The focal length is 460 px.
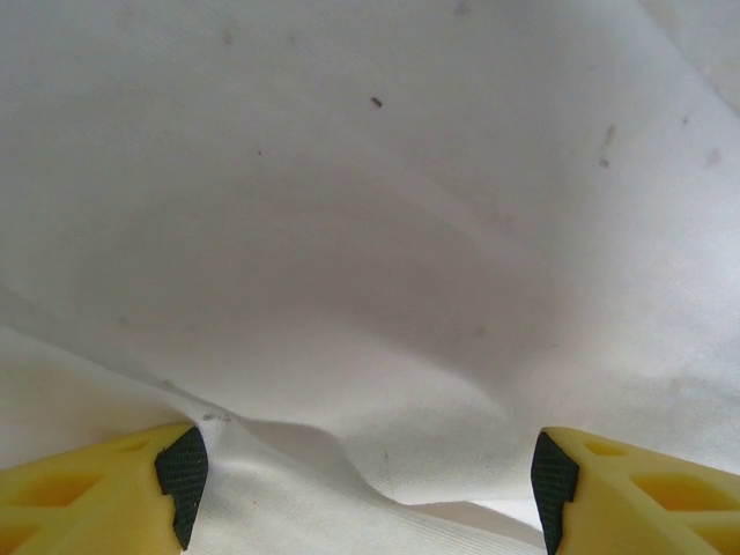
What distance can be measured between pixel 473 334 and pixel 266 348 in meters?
0.045

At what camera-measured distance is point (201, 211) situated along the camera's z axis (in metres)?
0.080

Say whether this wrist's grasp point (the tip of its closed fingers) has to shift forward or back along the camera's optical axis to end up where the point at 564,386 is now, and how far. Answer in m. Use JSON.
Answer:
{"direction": "forward", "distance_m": 0.018}

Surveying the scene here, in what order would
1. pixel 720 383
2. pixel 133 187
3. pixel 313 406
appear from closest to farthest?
pixel 133 187
pixel 313 406
pixel 720 383

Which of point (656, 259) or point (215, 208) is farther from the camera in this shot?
point (656, 259)

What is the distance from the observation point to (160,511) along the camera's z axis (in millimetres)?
78

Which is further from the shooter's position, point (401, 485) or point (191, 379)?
point (401, 485)

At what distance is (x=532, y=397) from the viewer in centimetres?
11.1

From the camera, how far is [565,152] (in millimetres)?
93

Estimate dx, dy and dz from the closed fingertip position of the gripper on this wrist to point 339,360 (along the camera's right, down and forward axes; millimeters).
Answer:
(-6, -18, 1)

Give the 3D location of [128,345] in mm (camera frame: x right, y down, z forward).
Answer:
(-43, 12, 84)

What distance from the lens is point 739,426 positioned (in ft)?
0.434

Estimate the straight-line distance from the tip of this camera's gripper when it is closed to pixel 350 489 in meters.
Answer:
0.019

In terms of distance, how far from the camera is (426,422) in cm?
10.5

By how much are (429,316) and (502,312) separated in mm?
17

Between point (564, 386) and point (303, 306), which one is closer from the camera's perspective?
point (303, 306)

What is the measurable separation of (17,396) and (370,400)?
2.64 inches

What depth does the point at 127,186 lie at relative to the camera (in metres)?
0.076

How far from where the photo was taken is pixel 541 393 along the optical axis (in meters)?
0.111

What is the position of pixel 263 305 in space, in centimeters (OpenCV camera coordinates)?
(-1.9, 0.5, 8.8)

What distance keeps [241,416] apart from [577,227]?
0.083 metres

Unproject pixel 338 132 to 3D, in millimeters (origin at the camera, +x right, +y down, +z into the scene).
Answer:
(-4, -27, 82)

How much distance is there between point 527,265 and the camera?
3.90 inches

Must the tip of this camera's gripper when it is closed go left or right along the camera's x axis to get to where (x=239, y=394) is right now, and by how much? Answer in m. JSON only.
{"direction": "left", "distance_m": 0.026}

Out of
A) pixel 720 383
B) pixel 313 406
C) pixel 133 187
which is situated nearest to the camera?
pixel 133 187

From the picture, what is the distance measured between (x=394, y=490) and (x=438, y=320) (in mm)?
44

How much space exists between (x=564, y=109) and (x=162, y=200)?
0.258ft
